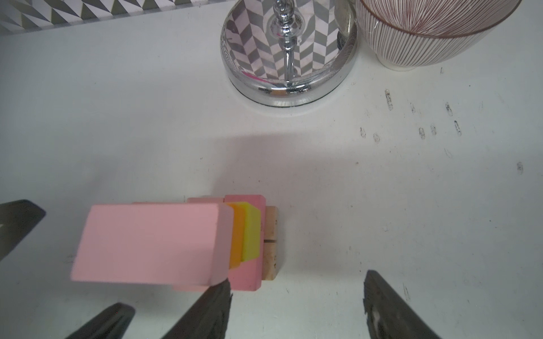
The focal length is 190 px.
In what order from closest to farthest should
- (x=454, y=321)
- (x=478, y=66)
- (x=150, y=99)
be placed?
1. (x=454, y=321)
2. (x=478, y=66)
3. (x=150, y=99)

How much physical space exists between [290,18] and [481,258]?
0.847 feet

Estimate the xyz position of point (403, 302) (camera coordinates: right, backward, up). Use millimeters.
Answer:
(41, -71, -42)

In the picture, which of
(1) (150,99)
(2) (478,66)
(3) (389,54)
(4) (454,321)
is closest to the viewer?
(4) (454,321)

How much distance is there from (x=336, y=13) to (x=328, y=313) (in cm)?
26.2

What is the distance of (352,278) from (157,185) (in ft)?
0.64

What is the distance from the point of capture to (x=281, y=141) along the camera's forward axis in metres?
0.19

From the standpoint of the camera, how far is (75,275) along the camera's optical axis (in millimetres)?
80

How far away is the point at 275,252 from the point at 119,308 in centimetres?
9.3

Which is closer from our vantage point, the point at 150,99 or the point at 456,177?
the point at 456,177

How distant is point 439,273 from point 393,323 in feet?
0.35

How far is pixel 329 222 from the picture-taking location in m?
0.16

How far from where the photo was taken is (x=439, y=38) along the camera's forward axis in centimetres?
12.8

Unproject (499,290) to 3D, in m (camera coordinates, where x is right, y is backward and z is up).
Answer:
(0.149, -0.136, -0.074)

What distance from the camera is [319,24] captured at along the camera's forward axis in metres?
0.20

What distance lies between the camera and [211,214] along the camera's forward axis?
0.261 ft

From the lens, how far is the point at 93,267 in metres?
0.08

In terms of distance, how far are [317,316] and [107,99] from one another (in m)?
0.32

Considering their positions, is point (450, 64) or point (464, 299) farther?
point (450, 64)

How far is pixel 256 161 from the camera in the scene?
184 millimetres

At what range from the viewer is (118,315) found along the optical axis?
3.61 inches

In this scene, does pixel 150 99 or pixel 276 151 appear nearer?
pixel 276 151

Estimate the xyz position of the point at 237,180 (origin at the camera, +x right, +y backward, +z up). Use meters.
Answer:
(-0.051, -0.180, 0.000)
